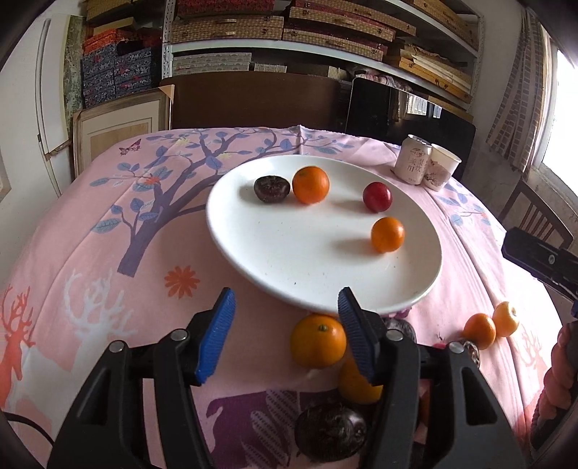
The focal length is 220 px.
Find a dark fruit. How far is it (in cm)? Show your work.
Position in the image: (271, 189)
Endpoints: (254, 189), (290, 189)
Size in pixels = 290 - 254 = 36 px
Real size: about 4.2 cm
Distance from the camera = focal length * real size / size in pixels = 220 * 4.2 / 36 = 25.7 cm
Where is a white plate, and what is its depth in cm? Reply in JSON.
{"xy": [300, 251], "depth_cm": 21.1}
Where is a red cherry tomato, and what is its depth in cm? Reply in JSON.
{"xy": [376, 194], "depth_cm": 25.8}
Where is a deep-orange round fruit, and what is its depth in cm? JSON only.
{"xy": [318, 337], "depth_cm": 11.9}
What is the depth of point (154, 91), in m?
0.740
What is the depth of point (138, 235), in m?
0.204
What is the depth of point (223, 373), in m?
0.126
